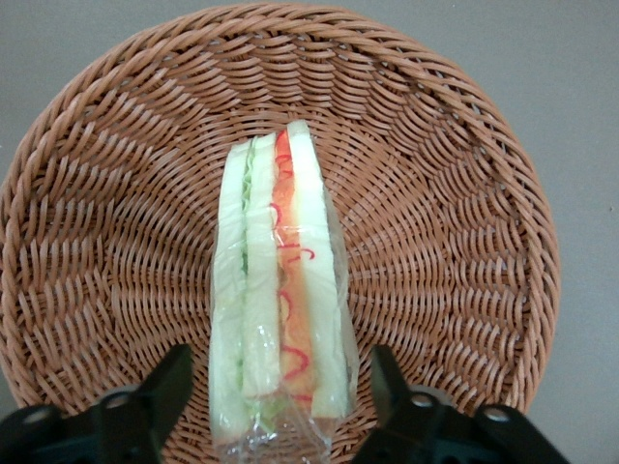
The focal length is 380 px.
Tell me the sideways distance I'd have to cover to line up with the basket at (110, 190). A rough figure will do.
Left 11 cm.
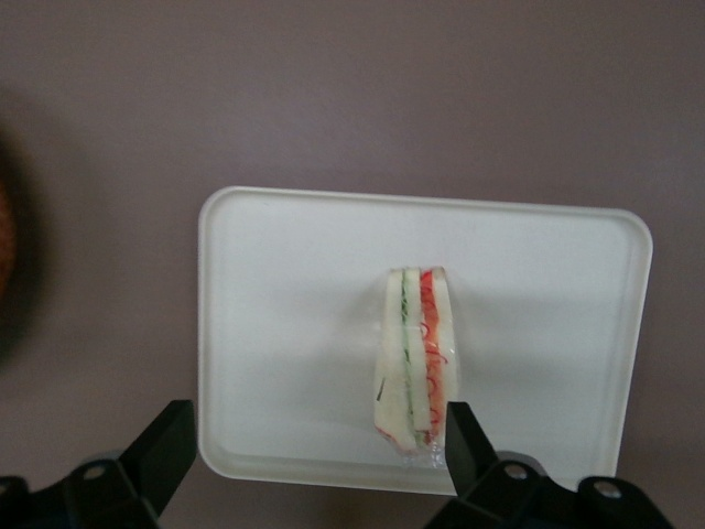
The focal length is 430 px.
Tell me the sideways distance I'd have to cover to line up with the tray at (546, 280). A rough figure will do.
Right 18 cm.
